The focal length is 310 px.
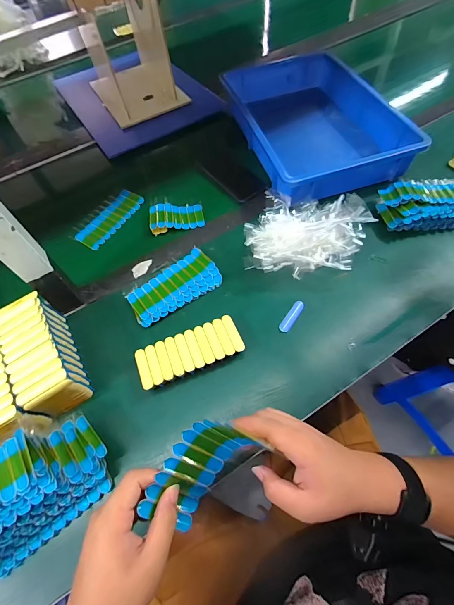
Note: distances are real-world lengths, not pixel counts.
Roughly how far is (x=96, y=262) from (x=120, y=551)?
18.22 inches

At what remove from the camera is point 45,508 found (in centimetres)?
35.4

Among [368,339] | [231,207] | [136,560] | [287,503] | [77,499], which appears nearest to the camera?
[136,560]

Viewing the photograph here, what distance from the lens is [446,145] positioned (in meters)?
0.912

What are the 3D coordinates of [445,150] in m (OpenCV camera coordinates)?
(0.649, -0.452, 0.917)

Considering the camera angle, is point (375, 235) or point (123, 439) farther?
point (375, 235)

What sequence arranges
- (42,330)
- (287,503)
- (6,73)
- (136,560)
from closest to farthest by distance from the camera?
(136,560)
(287,503)
(42,330)
(6,73)

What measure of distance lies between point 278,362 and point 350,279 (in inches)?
7.68

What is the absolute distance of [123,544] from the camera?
0.257 meters

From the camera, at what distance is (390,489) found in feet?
1.008

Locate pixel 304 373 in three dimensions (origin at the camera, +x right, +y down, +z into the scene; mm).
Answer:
(114, 104, 456)

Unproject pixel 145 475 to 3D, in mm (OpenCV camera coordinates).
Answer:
(-78, 166, 297)

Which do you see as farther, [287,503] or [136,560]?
[287,503]

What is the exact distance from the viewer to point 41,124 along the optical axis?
4.008 feet

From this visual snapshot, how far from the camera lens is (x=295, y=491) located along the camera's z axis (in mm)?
292

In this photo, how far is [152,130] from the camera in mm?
803

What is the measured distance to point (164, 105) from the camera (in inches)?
32.93

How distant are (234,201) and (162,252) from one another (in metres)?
0.184

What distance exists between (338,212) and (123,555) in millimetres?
508

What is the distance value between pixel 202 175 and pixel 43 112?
3.107ft

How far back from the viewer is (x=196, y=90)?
85.6cm

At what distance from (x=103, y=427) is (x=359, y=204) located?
0.503 m

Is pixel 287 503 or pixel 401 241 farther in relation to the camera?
pixel 401 241
